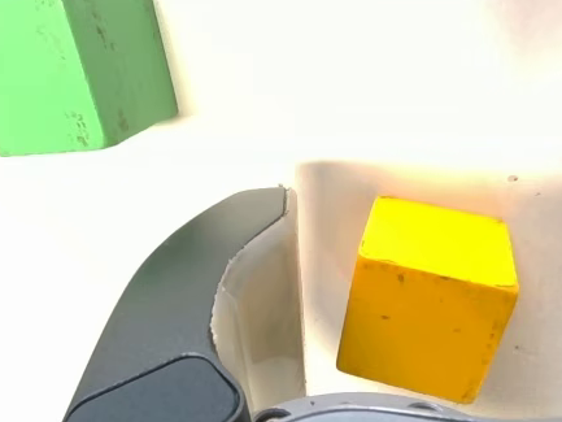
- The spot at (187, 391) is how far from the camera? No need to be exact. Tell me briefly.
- 3 inches, roughly.
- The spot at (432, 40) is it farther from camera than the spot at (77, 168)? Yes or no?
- no
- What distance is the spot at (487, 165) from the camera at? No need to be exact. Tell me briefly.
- 6 inches, roughly.
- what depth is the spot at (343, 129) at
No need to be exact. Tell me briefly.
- 6 inches or so.
